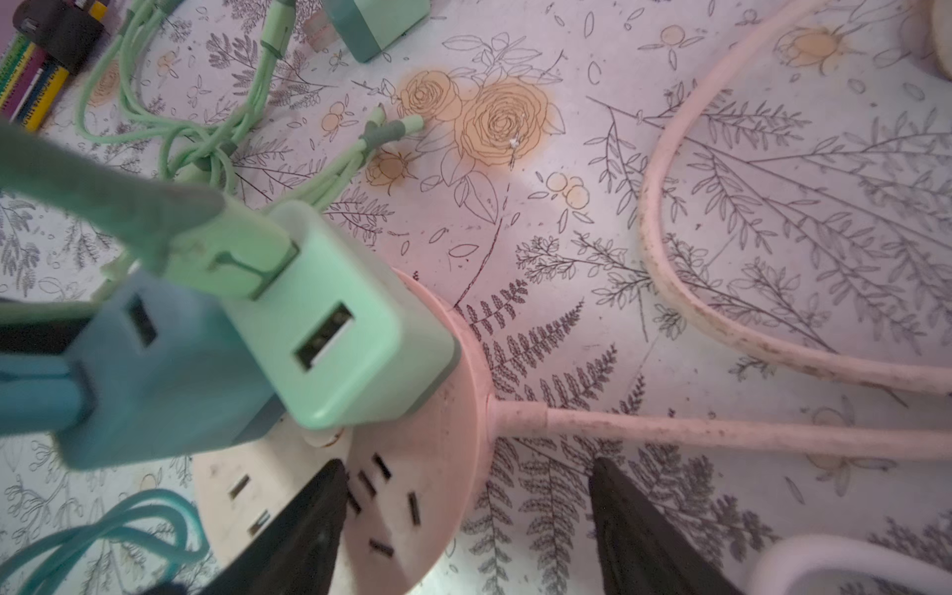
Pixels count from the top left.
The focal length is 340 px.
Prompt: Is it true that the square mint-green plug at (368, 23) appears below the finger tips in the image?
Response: no

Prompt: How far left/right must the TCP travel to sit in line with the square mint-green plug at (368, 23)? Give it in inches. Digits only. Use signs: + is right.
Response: -1.8

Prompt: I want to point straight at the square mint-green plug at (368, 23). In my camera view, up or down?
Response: up

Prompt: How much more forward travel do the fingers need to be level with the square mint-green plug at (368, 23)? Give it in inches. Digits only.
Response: 5.3

